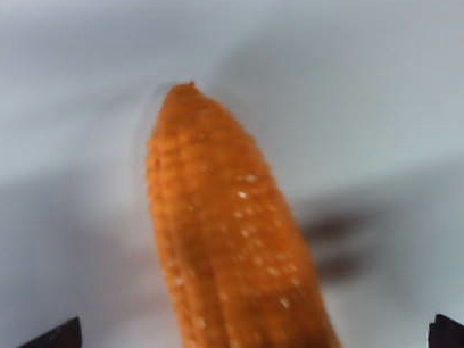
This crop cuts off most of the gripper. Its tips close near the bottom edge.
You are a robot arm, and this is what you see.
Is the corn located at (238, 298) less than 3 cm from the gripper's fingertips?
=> yes
